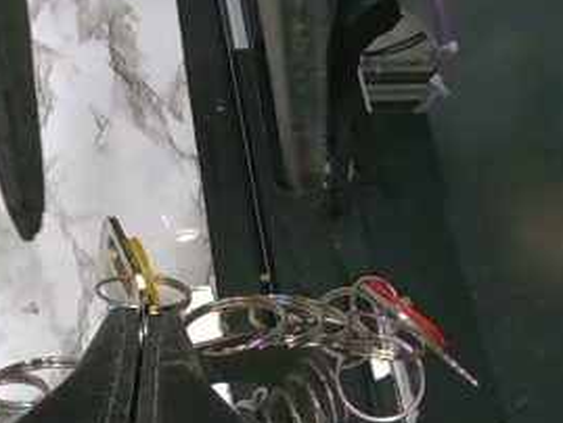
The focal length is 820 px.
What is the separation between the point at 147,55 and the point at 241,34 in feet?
0.238

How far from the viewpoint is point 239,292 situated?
1.619 feet

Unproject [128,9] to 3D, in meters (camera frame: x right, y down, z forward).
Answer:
(-0.107, -0.140, 0.563)

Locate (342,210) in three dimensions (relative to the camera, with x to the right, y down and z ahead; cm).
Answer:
(3.7, -0.1, 53.0)

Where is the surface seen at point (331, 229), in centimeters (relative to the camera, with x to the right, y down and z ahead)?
(3.0, 1.1, 52.6)

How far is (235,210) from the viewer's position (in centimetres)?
51.9

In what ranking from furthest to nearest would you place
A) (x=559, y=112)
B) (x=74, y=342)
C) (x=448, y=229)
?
(x=559, y=112), (x=448, y=229), (x=74, y=342)

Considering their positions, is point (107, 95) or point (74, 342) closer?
point (74, 342)

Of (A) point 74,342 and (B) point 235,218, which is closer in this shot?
(A) point 74,342

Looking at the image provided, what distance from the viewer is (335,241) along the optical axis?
1.714 feet

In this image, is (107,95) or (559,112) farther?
(559,112)

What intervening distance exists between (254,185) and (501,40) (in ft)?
0.764

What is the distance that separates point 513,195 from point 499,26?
0.145 meters

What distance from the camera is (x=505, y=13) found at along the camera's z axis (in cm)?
64.6

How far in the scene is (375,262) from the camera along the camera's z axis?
52.1 cm

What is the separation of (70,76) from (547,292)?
337 millimetres

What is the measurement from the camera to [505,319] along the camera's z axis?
1.727 feet

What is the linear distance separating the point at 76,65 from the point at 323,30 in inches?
16.52

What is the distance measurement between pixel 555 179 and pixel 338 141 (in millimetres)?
156

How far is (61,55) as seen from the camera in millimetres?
532

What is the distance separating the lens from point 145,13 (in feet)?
1.852

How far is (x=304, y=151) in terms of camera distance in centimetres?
14.8

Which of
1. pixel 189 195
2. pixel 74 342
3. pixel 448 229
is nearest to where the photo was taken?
pixel 74 342
